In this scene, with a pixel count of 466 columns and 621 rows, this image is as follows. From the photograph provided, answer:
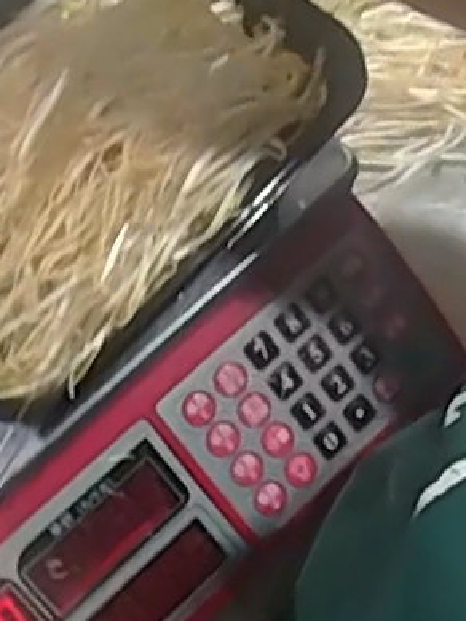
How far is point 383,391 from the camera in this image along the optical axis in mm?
430

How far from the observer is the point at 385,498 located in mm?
362

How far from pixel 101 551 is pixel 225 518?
0.177ft

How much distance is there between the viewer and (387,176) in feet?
1.683

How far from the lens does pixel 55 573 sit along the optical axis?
14.77 inches

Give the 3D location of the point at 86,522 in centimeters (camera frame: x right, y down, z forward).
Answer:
(-5.8, 8.5, 38.1)

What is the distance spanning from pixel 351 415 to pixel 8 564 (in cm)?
15.8

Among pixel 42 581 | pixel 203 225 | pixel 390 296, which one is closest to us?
pixel 203 225

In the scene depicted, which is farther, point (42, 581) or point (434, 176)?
point (434, 176)

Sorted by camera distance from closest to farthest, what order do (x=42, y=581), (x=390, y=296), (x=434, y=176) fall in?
(x=42, y=581), (x=390, y=296), (x=434, y=176)

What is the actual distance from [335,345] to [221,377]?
0.176 feet

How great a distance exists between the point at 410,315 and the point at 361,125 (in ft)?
0.417

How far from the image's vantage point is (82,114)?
298 mm

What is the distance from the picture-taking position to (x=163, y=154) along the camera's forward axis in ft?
0.992

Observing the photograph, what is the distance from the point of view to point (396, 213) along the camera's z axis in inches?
19.85

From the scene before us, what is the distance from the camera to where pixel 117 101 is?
303mm

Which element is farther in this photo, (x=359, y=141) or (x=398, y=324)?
(x=359, y=141)

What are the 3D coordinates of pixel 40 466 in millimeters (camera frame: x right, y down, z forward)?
(-73, 60, 361)

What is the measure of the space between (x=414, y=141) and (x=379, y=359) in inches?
5.67

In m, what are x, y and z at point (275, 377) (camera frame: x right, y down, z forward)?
(0.017, 0.028, 0.412)

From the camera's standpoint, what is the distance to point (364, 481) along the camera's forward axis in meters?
0.378

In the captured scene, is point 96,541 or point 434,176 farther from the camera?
point 434,176

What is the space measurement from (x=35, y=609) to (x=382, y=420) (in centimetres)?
16.7
